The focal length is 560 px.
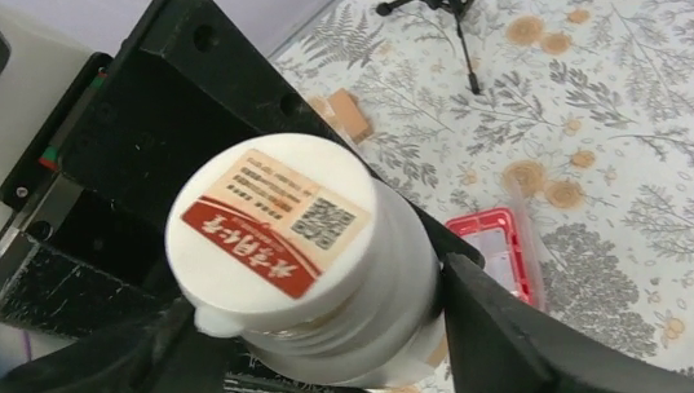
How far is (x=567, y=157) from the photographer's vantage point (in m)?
0.53

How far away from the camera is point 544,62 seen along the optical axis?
582mm

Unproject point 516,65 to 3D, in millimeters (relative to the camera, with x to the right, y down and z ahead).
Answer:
(180, -140, 597)

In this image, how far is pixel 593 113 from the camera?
535mm

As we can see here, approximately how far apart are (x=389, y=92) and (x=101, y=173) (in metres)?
0.53

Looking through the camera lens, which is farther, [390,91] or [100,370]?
[390,91]

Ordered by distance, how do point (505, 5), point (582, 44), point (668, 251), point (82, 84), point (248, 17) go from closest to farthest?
point (82, 84), point (668, 251), point (582, 44), point (505, 5), point (248, 17)

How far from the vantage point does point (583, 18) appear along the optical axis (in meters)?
0.59

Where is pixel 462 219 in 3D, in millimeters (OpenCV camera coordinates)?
(107, 21, 523)

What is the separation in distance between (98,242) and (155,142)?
3.7cm

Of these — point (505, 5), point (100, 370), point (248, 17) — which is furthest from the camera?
point (248, 17)

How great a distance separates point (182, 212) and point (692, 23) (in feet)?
1.92

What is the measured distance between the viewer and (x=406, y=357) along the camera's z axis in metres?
0.13

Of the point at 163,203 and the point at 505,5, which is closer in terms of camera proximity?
the point at 163,203

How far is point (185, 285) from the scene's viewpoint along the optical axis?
0.320 ft

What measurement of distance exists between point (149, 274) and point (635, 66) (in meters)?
0.52

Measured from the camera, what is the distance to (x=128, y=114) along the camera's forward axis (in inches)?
5.99

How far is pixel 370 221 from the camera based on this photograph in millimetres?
100

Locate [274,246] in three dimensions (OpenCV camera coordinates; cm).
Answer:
(-1.3, 0.9, 9.9)

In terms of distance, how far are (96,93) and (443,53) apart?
21.50 inches

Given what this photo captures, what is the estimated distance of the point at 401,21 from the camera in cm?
69.6

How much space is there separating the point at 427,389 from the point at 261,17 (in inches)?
22.62

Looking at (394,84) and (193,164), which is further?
(394,84)
